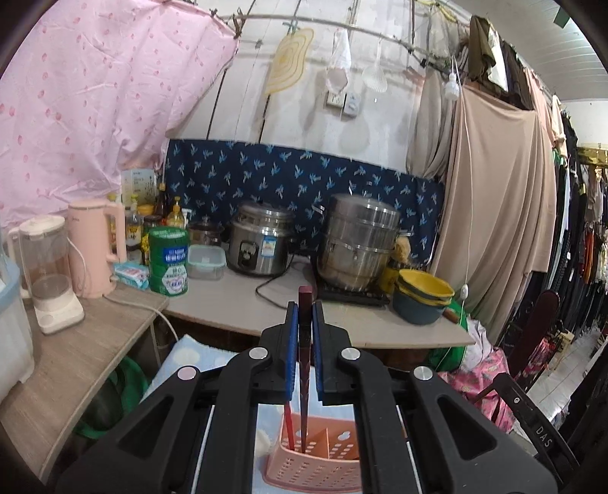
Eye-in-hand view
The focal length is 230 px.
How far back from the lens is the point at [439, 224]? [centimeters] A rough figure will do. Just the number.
105
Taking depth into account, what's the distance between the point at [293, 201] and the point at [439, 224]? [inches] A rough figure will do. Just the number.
29
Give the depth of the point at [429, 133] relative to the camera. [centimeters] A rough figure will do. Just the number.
101
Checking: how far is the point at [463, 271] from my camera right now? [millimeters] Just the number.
1062
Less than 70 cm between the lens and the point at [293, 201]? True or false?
False.
